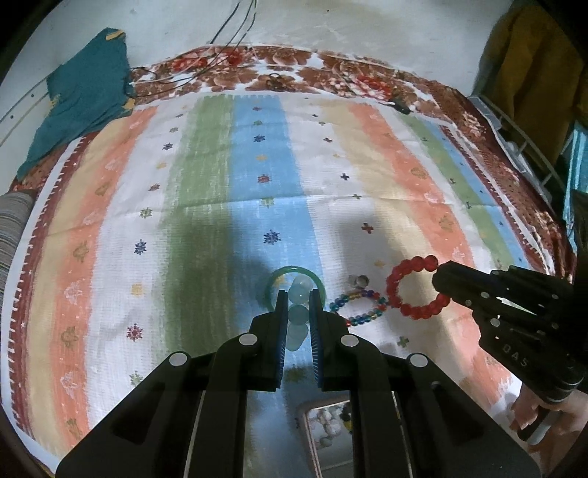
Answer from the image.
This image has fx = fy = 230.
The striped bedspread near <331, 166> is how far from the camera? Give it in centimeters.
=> 39.5
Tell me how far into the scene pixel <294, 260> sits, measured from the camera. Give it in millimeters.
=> 290
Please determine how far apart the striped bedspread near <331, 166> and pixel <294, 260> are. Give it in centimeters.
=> 20.5
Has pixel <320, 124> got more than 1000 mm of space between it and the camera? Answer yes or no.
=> no
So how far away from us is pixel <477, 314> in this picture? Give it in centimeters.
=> 10.6
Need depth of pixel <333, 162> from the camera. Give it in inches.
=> 15.8
